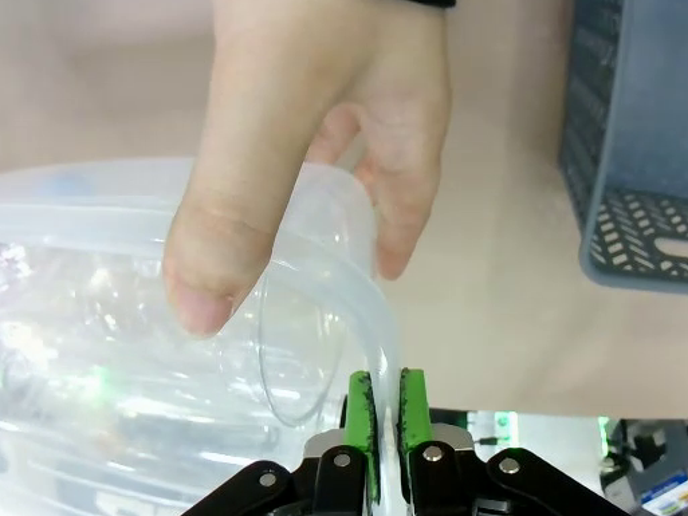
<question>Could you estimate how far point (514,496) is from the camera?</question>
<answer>It's roughly 0.089 meters from the lens.</answer>
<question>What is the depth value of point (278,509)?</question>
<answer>0.093 meters, roughly.</answer>
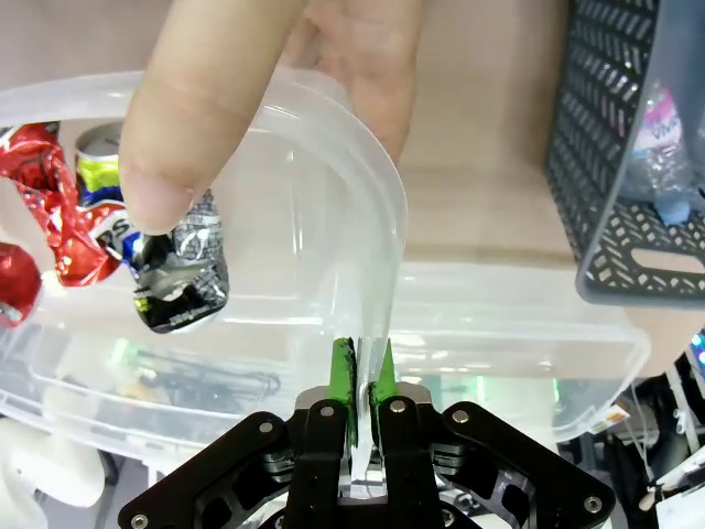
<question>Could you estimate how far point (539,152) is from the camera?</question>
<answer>It's roughly 0.280 meters from the lens.</answer>
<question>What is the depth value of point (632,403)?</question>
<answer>1.419 meters, roughly.</answer>
